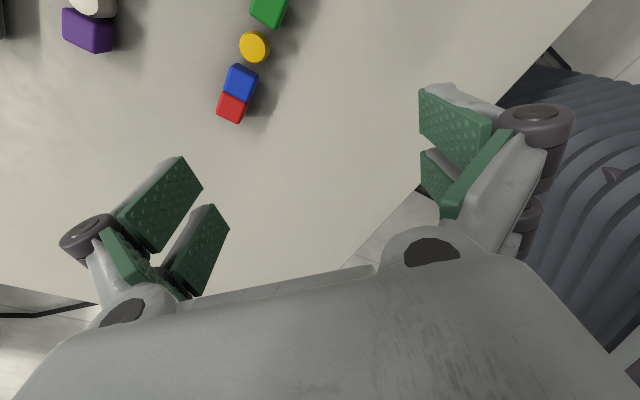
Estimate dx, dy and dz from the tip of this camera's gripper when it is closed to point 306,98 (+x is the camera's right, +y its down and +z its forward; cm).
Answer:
(-1.1, -11.4, 18.7)

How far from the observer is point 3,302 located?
1749 millimetres

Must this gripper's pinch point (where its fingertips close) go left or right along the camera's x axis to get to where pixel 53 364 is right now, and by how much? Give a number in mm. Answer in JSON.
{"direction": "left", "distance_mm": 36}

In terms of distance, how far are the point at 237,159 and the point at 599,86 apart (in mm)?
749

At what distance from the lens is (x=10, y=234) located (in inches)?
16.72

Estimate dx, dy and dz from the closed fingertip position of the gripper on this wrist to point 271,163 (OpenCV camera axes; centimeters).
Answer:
(-6.6, -3.9, 23.9)

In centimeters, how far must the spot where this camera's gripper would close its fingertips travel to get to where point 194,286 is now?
7.5

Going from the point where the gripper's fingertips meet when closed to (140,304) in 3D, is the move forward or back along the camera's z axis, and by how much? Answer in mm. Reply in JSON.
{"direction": "back", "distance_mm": 81}

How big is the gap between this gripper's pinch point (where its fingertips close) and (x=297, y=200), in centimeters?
28.4

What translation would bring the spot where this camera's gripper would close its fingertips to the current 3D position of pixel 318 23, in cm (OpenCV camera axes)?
(0.4, -17.7, 14.2)

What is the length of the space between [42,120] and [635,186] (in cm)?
79.4

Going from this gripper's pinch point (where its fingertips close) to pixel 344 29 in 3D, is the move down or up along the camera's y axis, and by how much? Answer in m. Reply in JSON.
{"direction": "up", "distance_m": 0.173}

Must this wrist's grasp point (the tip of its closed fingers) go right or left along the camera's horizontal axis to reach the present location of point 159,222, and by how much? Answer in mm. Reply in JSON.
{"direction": "left", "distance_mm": 58}

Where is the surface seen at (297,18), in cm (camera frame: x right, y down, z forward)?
(-2.4, -19.5, 26.6)

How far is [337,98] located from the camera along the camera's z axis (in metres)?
0.317

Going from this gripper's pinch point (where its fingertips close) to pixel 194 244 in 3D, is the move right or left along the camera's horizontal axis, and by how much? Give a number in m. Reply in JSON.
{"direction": "left", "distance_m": 0.052}

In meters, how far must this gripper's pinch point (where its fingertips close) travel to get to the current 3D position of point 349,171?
0.260

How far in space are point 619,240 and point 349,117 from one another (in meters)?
0.423

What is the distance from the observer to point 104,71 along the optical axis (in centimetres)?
28.7

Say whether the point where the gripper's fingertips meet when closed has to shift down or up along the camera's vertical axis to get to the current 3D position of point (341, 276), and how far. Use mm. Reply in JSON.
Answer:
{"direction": "down", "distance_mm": 29}
